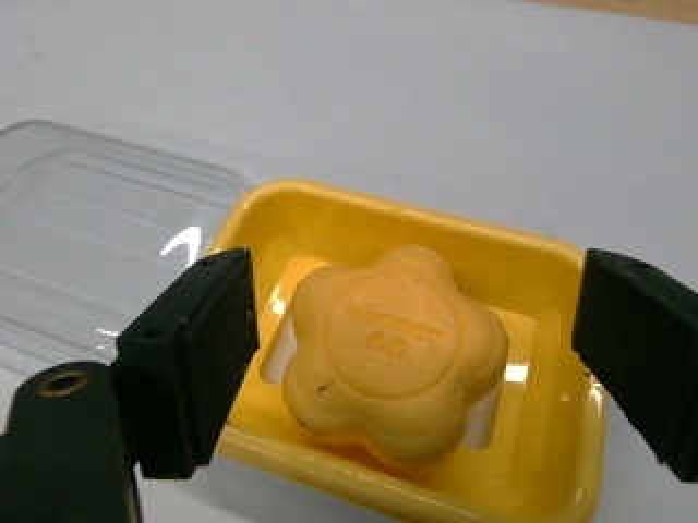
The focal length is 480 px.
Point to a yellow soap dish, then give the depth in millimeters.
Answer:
(555, 271), 152 millimeters

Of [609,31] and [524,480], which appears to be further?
[609,31]

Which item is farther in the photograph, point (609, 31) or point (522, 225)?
point (609, 31)

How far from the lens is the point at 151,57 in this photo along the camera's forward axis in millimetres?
278

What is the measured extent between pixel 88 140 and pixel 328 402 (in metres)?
0.200

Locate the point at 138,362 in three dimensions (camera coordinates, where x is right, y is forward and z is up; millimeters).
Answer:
(-29, 67, -14)

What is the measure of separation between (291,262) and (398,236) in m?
0.044

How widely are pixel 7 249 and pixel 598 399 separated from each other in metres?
0.237

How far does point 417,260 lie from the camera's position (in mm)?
142

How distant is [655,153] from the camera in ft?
0.707

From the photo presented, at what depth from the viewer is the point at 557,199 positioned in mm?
205

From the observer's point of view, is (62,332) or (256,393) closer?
(256,393)

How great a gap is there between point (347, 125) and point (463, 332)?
144 millimetres

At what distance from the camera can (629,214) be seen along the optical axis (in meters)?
0.199

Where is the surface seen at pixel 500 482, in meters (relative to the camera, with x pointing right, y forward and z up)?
(0.046, 0.141, -0.067)

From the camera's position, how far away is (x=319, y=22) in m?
0.286

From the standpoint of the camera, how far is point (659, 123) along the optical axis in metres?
0.225

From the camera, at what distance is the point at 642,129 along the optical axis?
0.733 ft

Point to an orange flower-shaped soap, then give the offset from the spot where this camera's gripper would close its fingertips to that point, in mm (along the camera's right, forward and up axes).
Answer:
[393,349], offset (-3, 14, -17)
